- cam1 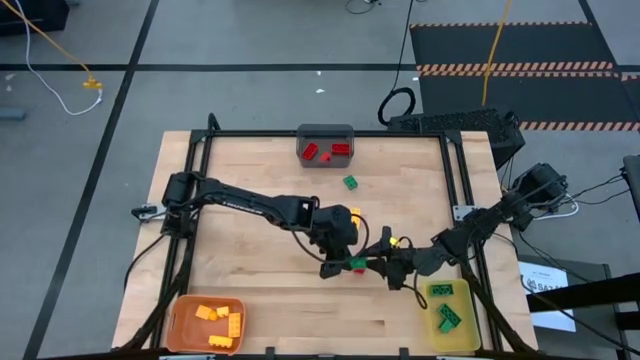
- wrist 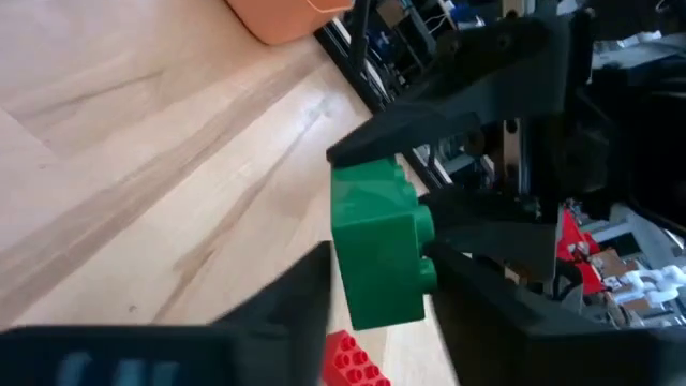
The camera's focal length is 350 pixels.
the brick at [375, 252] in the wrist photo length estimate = 5.1 centimetres.
